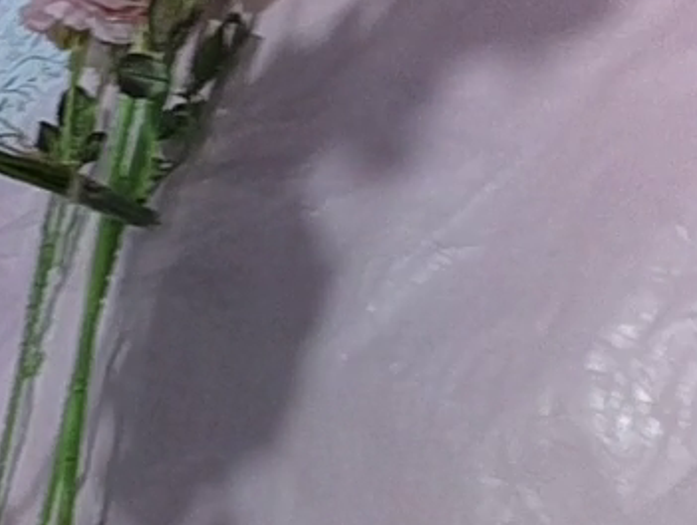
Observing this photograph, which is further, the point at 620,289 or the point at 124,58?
the point at 124,58

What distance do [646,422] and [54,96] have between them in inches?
15.36

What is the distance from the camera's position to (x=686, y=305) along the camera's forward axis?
0.446 ft

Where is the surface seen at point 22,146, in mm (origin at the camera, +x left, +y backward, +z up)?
(212, -404, 78)

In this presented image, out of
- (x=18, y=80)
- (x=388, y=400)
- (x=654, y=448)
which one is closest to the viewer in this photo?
(x=654, y=448)

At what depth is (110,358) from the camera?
0.839 feet

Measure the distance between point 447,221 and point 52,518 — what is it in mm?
192

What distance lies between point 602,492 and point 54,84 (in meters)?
0.403

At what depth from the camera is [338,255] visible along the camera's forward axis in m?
0.204

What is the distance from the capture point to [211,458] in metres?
0.204

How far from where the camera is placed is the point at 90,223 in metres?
0.303

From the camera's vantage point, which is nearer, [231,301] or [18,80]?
[231,301]

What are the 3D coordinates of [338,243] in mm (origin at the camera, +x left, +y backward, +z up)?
(3, -206, 6)

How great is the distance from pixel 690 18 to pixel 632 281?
0.077 meters

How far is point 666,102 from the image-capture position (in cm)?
15.8

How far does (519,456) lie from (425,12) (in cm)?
14.9

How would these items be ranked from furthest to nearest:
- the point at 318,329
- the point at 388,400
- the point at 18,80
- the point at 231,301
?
the point at 18,80 > the point at 231,301 > the point at 318,329 > the point at 388,400

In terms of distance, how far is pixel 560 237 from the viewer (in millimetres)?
162

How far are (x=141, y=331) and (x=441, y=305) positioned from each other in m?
0.128

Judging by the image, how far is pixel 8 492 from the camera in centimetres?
27.1

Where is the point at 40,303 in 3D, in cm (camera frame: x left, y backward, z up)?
(15.0, -30.7, -2.0)

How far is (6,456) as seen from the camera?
0.282m

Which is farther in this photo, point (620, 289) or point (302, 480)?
point (302, 480)
